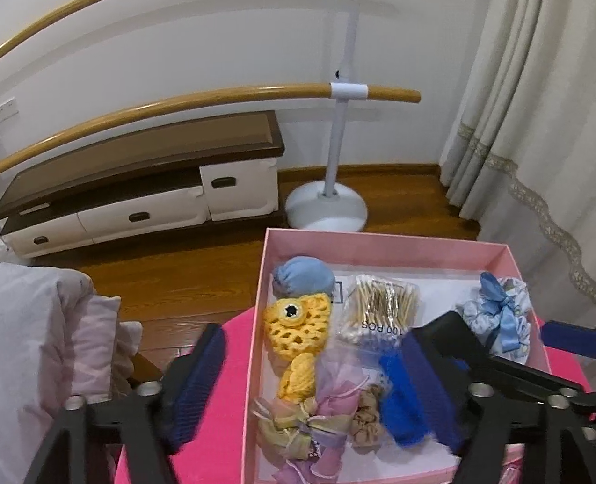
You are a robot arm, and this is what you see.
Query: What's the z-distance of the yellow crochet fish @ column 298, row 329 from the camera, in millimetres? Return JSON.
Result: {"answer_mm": 244}
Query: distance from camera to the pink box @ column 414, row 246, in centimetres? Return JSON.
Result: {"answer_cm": 29.5}
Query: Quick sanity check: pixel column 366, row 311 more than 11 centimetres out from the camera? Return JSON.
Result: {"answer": true}
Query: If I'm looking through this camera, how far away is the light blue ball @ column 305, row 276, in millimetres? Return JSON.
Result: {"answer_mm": 270}
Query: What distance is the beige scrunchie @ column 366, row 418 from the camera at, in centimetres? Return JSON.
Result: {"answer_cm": 20.4}
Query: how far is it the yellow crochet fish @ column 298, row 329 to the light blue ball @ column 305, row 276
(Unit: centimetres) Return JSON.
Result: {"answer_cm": 5.1}
